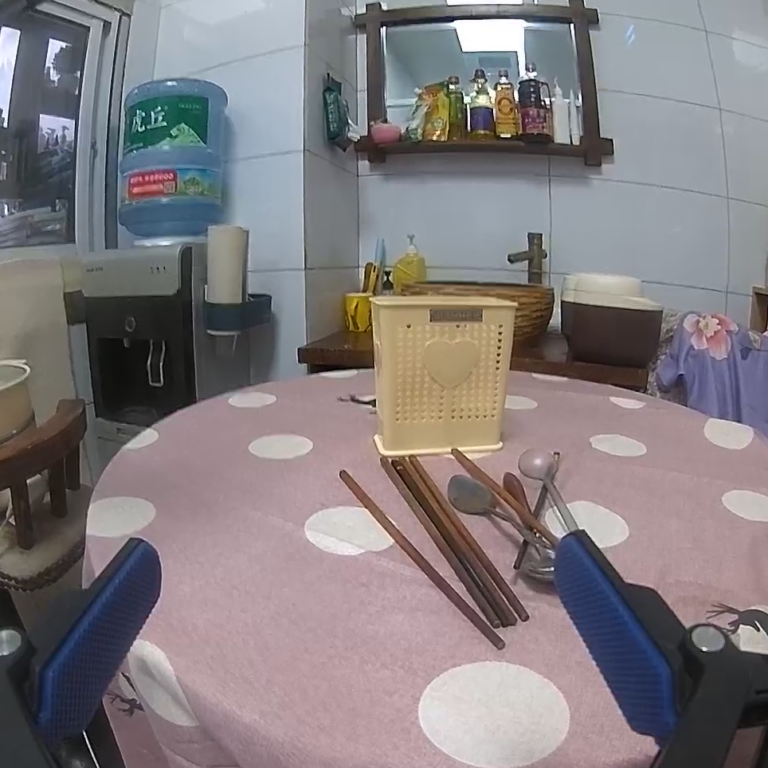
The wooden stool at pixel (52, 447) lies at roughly 50 centimeters from the camera.
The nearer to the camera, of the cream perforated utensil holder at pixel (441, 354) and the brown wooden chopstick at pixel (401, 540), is the brown wooden chopstick.
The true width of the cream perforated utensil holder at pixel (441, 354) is 14 centimeters.
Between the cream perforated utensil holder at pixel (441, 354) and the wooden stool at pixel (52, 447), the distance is 46 centimeters.
